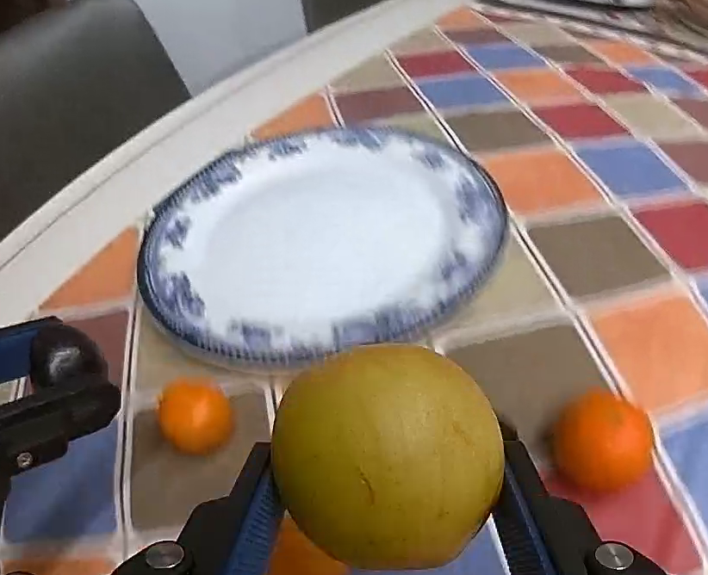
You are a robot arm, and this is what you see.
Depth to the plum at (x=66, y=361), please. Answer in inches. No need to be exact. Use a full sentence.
The depth of the plum at (x=66, y=361) is 6 inches.
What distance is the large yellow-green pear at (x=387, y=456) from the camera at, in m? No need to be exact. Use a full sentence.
From the lens, the large yellow-green pear at (x=387, y=456) is about 0.09 meters away.
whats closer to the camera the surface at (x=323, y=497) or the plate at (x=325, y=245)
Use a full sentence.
Between the surface at (x=323, y=497) and the plate at (x=325, y=245), the lens is nearest to the surface at (x=323, y=497).
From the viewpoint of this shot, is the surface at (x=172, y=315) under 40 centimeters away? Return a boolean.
true
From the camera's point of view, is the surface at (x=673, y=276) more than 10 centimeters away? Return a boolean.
true
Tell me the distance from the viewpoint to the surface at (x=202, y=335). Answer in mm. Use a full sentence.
The range from the camera to the surface at (x=202, y=335) is 251 millimeters.
